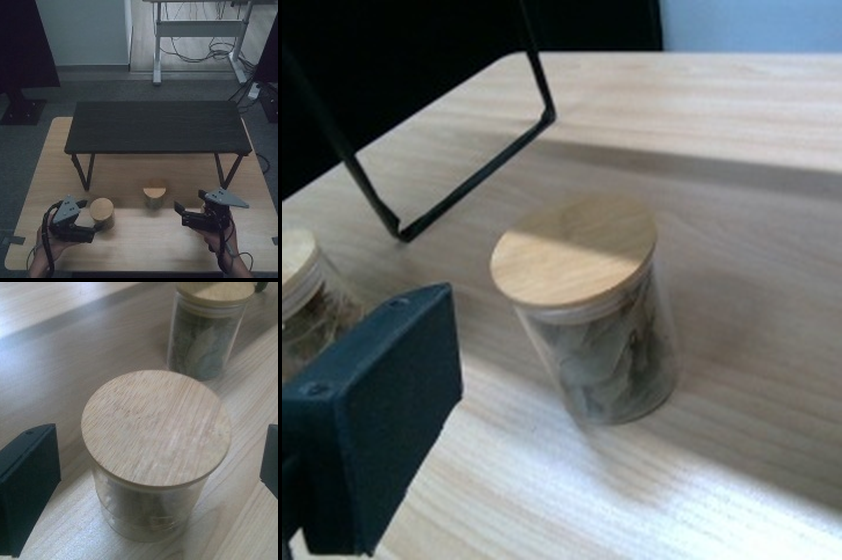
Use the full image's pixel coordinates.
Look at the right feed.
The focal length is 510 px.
**How much jaw opening does the tall jar located at (x=588, y=306) require (m)? Answer in a sentence.**
To grasp the tall jar located at (x=588, y=306), the gripper must open about 0.058 meters.

**what is distance of the tall jar located at (x=588, y=306) to the camera
Use m. Answer in a sentence.**
Relative to the camera, the tall jar located at (x=588, y=306) sits at a depth of 0.181 meters.

